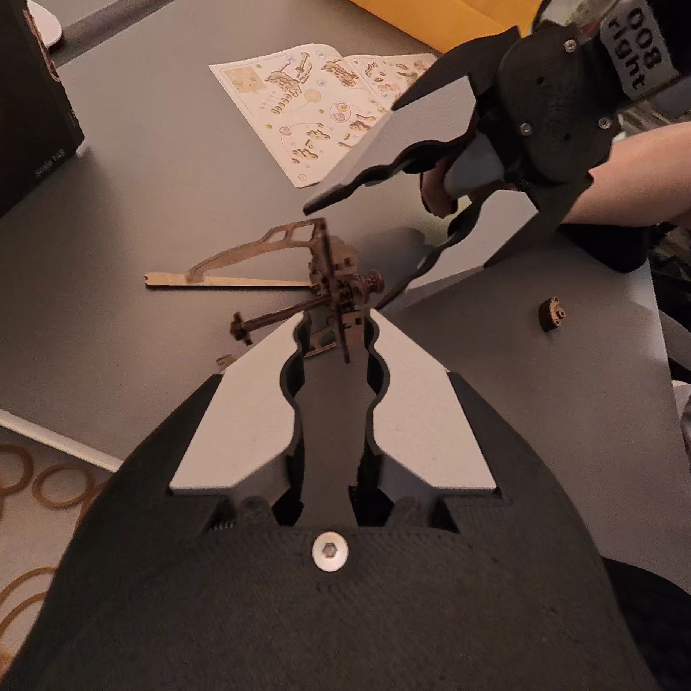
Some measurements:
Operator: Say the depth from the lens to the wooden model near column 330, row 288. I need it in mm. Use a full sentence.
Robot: The wooden model near column 330, row 288 lies at roughly 159 mm from the camera.
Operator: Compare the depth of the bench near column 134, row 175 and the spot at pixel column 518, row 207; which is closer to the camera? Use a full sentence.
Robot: In the comparison between the bench near column 134, row 175 and the spot at pixel column 518, row 207, the closer to the camera is the spot at pixel column 518, row 207.
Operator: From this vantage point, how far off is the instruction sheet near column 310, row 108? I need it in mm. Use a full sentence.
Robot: Measured from the camera, the instruction sheet near column 310, row 108 is 269 mm away.
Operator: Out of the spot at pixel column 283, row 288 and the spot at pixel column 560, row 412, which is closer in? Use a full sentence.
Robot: Out of the spot at pixel column 283, row 288 and the spot at pixel column 560, row 412, closest to the camera is the spot at pixel column 283, row 288.
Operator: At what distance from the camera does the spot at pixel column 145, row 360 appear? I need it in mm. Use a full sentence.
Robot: The spot at pixel column 145, row 360 sits 159 mm from the camera.
